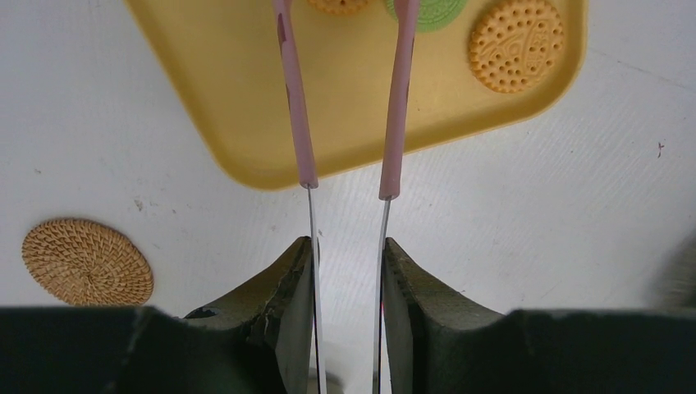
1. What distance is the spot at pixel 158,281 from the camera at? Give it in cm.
~29.8cm.
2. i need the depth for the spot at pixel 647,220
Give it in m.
~0.264m.
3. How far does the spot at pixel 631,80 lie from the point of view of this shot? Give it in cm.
~21.1cm.
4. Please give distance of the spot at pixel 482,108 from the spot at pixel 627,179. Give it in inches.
~4.9in.
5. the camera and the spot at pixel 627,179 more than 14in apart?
No.
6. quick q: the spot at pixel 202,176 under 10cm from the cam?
No.
